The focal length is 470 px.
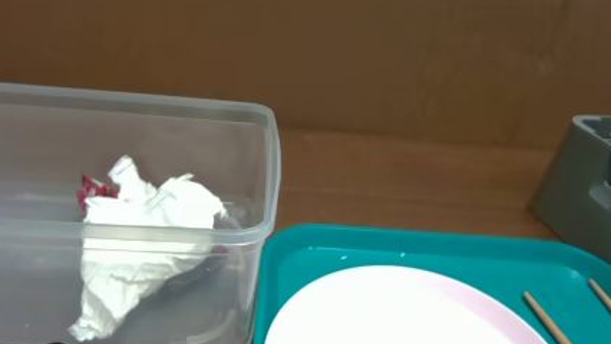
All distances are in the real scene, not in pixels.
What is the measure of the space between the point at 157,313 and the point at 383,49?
0.415m

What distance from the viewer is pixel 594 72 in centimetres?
59.8

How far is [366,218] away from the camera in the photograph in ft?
1.470

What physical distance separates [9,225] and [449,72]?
20.31 inches

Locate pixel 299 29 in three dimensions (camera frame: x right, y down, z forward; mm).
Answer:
(-8, -168, 566)

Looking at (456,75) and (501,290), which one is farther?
(456,75)

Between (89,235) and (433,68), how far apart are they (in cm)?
48.2

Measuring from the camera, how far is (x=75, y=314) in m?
0.292

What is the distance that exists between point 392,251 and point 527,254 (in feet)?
0.395

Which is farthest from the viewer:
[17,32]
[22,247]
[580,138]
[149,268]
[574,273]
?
[17,32]

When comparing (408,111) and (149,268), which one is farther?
(408,111)

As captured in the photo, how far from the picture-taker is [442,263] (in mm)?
394

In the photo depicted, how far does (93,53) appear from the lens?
0.579m

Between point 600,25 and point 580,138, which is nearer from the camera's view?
point 580,138

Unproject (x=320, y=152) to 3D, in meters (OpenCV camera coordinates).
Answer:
(0.018, -0.022, 0.566)

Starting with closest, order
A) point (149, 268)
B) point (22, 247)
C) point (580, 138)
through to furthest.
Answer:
point (22, 247), point (149, 268), point (580, 138)

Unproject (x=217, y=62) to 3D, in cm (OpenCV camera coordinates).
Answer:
(-10.9, -13.4, 58.4)

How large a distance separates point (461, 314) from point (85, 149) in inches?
12.62

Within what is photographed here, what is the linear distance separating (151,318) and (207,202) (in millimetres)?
101

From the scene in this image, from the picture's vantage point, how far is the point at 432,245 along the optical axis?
401 millimetres

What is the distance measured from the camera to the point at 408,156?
57.9 centimetres

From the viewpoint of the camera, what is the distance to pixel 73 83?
59.7cm

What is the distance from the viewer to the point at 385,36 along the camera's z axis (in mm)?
570
